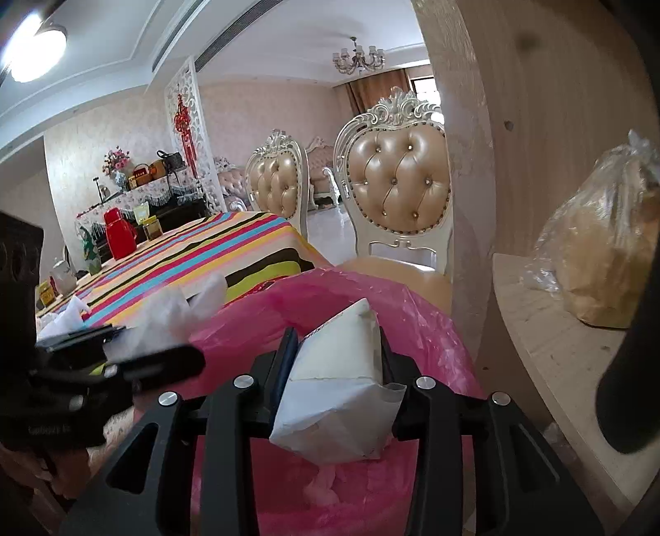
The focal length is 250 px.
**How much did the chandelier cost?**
The photo can't tell me that.

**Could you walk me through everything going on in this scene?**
A black gripper holds a crumpled white paper item above a bin lined with a pink plastic bag. Behind it is a table with a colourful striped cloth, next to ornate chairs with tufted tan backs. The room has pale patterned walls, a chandelier and a red hanging ornament, and a clear plastic bag with something brown in it sits on a wooden surface to the right.

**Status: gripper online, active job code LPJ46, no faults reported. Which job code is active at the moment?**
LPJ46

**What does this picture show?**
It shows a black gripper holding crumpled white paper over a pink plastic bag in an ornately furnished dining area.

**What distance separates the red flask at (120, 235) from the camera? Roughly is fine.**
The depth is 34 inches.

